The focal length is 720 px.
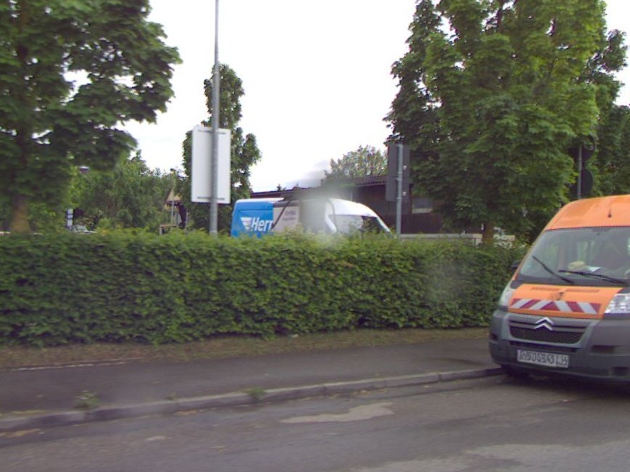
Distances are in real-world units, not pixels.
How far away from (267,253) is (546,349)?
418cm

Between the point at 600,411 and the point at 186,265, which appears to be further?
the point at 186,265

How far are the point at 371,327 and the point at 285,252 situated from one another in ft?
7.50

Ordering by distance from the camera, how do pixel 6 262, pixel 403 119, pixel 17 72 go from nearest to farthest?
pixel 6 262
pixel 17 72
pixel 403 119

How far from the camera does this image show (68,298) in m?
9.32

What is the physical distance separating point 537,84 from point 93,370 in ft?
35.1

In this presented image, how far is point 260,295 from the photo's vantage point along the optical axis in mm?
11461

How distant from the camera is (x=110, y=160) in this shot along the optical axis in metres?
9.46

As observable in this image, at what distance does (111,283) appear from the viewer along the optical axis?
977 centimetres

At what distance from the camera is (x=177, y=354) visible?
987cm

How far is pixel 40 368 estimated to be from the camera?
8563 millimetres

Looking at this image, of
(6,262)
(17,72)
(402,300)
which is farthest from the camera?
(402,300)

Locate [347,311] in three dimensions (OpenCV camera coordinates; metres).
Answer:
(0.49, 1.25, 12.74)

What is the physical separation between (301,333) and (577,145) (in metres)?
7.94

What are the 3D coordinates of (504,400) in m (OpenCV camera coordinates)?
(2.01, 1.74, 8.43)

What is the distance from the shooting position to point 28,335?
29.6 ft

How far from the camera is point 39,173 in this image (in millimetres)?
9226

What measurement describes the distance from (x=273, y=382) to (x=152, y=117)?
370 centimetres

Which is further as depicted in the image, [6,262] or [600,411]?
[6,262]

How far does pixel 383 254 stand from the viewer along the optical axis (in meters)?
13.2

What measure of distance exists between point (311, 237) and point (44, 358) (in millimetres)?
5284

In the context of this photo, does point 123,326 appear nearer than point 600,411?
No

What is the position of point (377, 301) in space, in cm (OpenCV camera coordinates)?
(103, 112, 1324)
